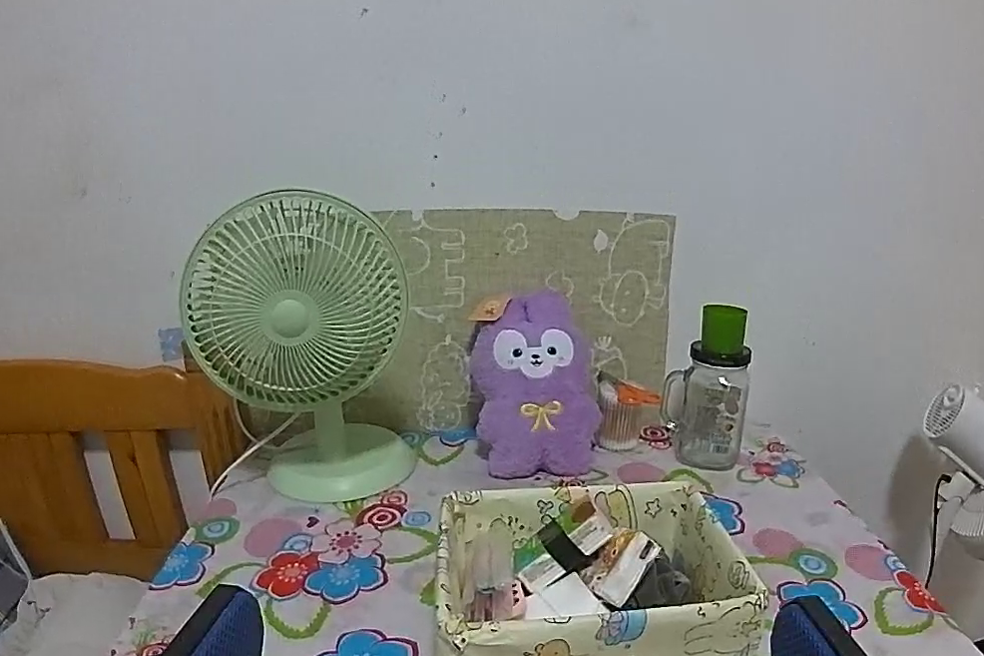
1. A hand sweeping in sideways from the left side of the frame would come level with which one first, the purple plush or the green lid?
the purple plush
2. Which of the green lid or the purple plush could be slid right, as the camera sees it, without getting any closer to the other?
the green lid
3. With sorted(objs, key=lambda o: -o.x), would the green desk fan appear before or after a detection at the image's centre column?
after
